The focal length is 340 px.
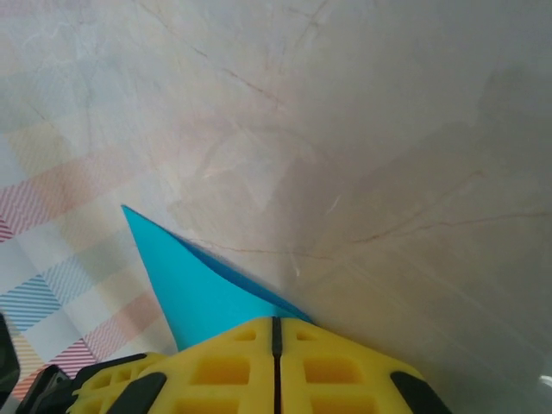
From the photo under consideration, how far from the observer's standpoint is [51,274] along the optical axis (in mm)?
471

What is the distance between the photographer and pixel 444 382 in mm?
67

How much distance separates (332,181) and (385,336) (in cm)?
3.7

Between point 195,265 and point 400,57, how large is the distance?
0.312 feet

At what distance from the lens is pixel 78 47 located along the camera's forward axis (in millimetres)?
99

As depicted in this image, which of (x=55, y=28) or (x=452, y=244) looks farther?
(x=55, y=28)

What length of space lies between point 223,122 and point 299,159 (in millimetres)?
20

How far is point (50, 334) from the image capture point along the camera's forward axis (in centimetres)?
68.1

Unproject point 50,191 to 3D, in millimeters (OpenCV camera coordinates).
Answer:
(-143, -11, 217)

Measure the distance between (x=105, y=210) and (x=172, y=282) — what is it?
0.162 feet

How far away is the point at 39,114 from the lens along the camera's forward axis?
0.155m

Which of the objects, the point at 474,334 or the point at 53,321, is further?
the point at 53,321

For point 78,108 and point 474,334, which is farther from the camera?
point 78,108

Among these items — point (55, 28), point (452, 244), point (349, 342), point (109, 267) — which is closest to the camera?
point (452, 244)

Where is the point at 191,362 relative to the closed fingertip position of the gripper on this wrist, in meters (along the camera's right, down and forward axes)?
(-0.018, -0.004, -0.026)

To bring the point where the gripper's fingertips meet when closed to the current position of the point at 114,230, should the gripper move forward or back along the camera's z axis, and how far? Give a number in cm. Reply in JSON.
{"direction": "forward", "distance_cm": 7.3}

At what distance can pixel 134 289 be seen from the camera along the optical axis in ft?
0.648

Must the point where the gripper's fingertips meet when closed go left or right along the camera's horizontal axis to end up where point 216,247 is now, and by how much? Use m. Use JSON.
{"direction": "left", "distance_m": 0.019}

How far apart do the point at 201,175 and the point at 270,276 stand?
0.106 ft

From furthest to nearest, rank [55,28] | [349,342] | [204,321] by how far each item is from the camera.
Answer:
[204,321] > [55,28] > [349,342]

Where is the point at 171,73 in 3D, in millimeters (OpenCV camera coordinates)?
(-23, -31, 77)

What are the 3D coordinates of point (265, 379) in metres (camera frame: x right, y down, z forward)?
(-0.001, 0.031, 0.061)

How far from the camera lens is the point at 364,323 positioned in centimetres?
7.5

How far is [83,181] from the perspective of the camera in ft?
0.527

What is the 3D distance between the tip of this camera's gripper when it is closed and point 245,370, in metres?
0.024

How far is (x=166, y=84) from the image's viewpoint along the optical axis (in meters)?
0.080
